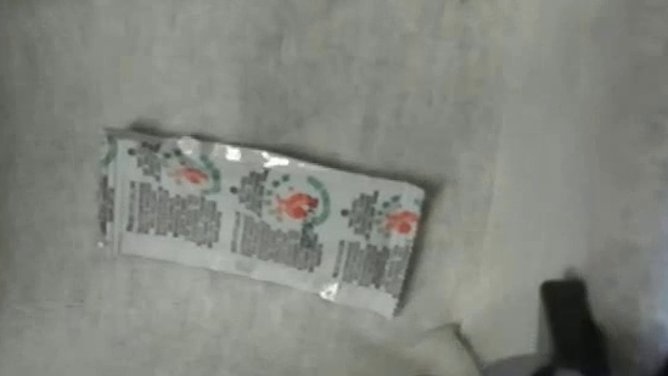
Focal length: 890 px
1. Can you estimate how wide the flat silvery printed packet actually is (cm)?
About 3.5 cm, judging by the image.
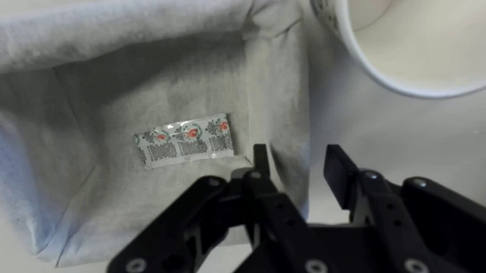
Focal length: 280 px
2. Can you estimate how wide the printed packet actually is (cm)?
About 3.4 cm, judging by the image.
